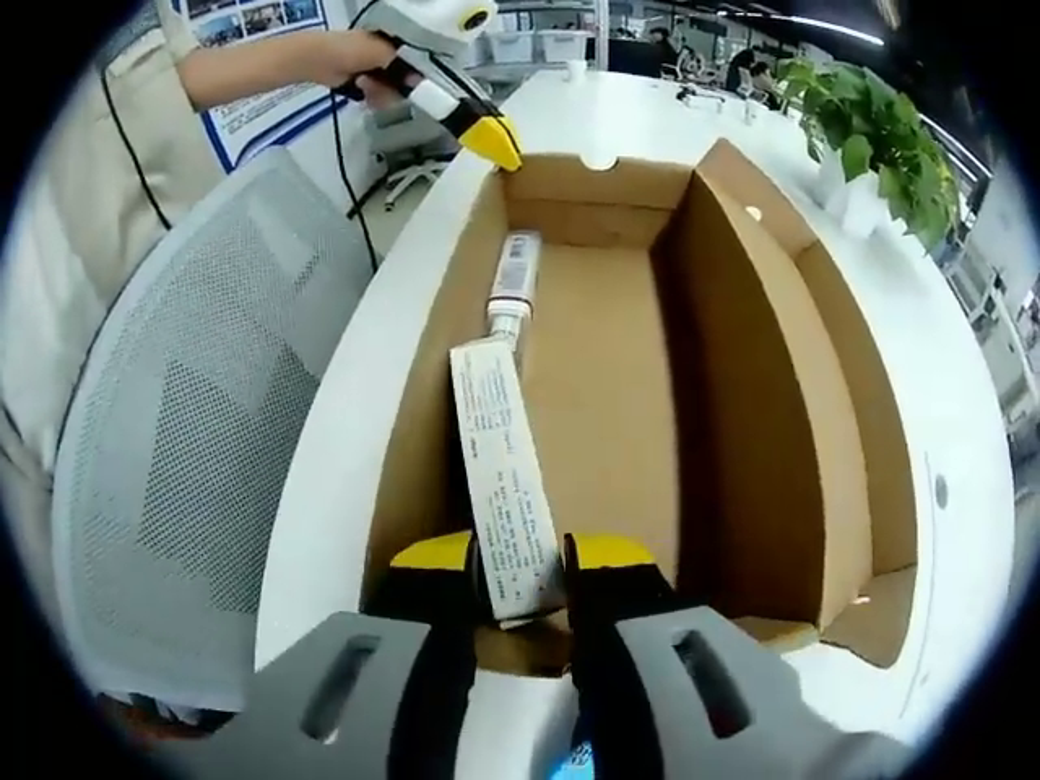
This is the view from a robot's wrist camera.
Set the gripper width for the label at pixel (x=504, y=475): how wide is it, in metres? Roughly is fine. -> Roughly 0.03m.
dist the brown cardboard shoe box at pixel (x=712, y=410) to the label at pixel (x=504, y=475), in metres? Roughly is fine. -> It's about 0.13m.
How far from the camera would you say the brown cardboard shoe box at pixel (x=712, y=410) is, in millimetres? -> Somewhere near 176mm.
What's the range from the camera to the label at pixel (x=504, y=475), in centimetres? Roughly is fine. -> 12cm.
